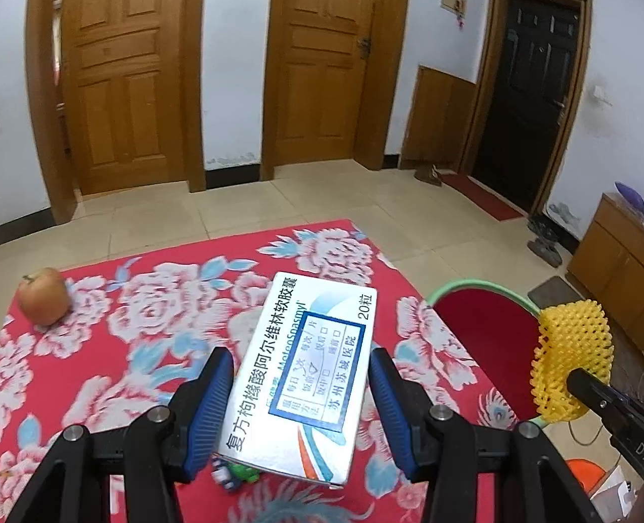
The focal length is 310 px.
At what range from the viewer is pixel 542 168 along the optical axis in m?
1.97

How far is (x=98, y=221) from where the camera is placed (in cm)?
139.0

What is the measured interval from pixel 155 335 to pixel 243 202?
147.5 centimetres

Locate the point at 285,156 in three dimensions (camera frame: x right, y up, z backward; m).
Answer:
(-0.256, 0.754, -2.125)

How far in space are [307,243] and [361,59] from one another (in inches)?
83.83

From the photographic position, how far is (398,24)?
1607 mm

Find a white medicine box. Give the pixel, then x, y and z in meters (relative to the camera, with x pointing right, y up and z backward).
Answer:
[308,376], at (-0.005, -0.042, -0.107)

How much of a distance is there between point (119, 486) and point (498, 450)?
25.5 cm

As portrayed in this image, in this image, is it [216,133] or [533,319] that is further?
[216,133]

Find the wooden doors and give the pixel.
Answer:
[121,68]

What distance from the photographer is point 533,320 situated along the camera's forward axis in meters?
0.40

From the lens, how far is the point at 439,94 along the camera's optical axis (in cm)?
208.0

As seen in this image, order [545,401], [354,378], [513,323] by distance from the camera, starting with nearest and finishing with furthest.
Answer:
[354,378] < [545,401] < [513,323]

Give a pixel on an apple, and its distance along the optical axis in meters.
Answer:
[43, 295], 0.232 meters

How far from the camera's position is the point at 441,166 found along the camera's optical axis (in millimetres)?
2609

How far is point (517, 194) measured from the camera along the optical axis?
226.5 centimetres

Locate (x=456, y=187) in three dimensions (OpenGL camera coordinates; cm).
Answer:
(109.0, 60.1, -229.5)

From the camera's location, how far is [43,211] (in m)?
1.23

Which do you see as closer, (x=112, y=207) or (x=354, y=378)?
(x=354, y=378)

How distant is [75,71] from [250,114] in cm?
118.3
